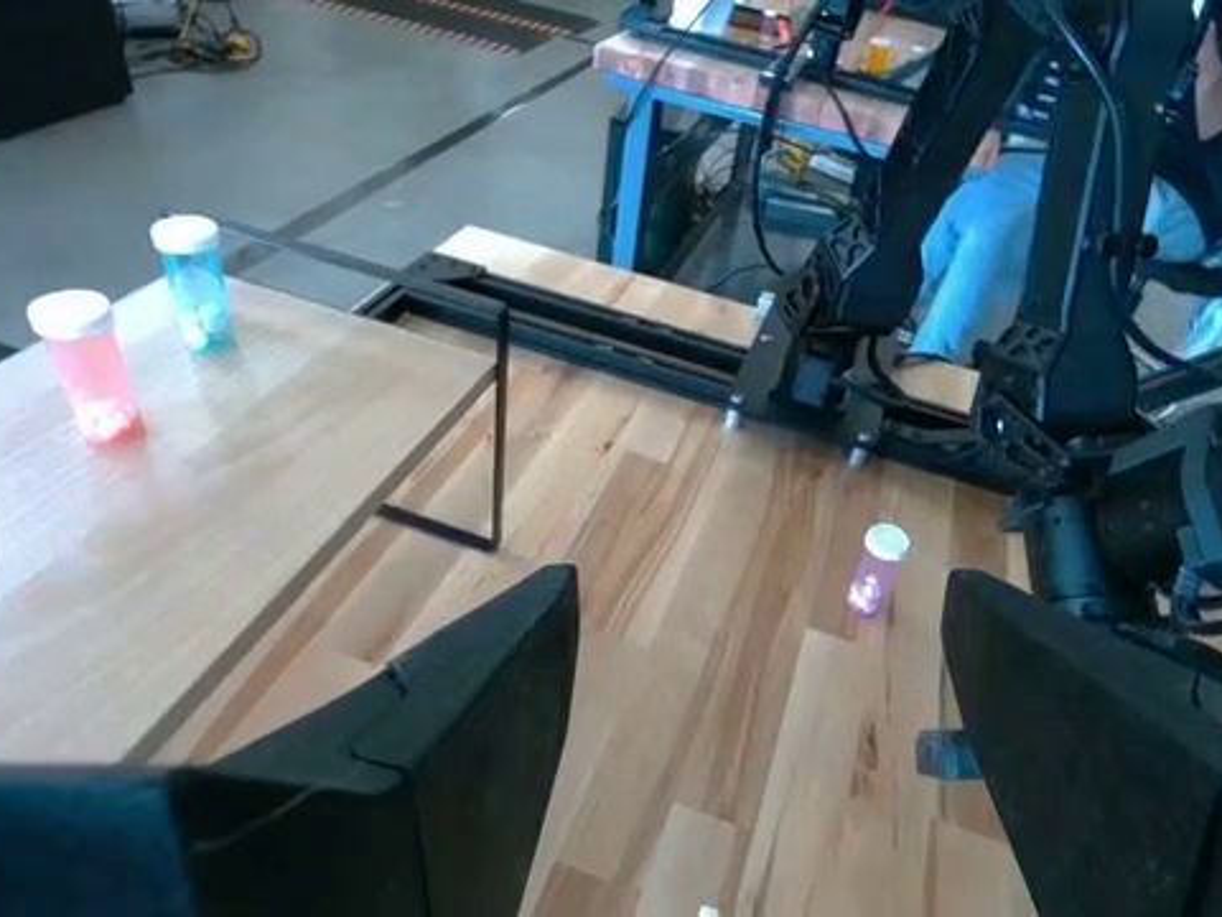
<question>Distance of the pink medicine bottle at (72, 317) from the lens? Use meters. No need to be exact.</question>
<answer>0.32 meters</answer>
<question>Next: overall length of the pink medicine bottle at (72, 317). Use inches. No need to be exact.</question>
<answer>3 inches</answer>
